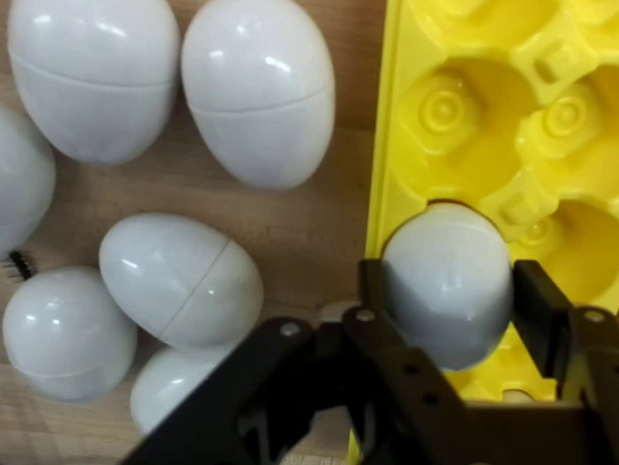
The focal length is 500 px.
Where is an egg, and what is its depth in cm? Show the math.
Location: (257, 62)
Opposite edges: (185, 91), (334, 91)
Span in pixels = 334 - 185 = 149 px
True span ~ 4.4 cm
Depth = focal length * true span / span in pixels = 500 * 4.4 / 149 = 14.8 cm
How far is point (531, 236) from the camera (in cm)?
18.2
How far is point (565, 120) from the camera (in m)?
0.160
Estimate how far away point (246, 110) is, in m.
0.143
